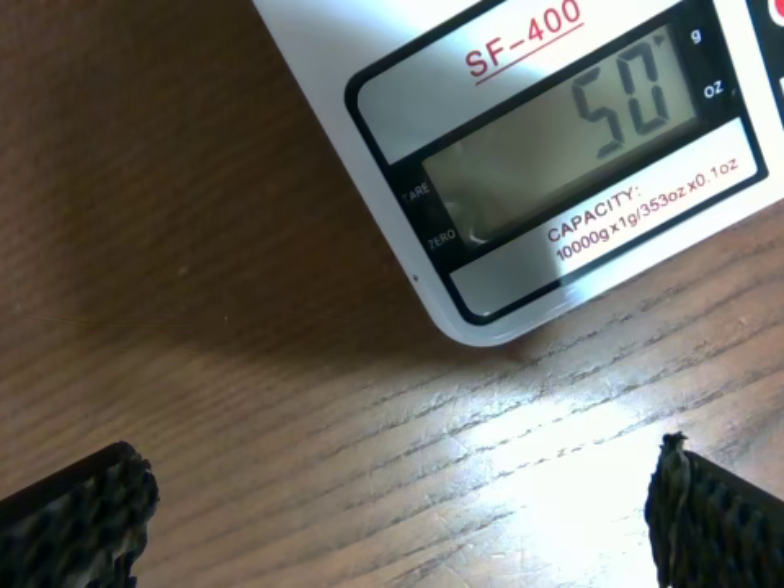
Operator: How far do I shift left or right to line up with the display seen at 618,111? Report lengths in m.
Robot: 0.042 m right.
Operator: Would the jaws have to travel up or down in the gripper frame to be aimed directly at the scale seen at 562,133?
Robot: Up.
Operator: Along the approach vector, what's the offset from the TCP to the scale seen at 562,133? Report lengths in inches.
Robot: 1.4 in.
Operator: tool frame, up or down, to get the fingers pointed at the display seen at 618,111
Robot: Up.
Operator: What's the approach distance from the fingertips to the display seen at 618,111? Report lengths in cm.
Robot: 3.6 cm.
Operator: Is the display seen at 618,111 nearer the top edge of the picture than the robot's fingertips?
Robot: Yes.
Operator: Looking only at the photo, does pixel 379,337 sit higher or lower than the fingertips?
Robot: Higher.
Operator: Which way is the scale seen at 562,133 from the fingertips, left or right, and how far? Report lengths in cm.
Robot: 3.2 cm right.
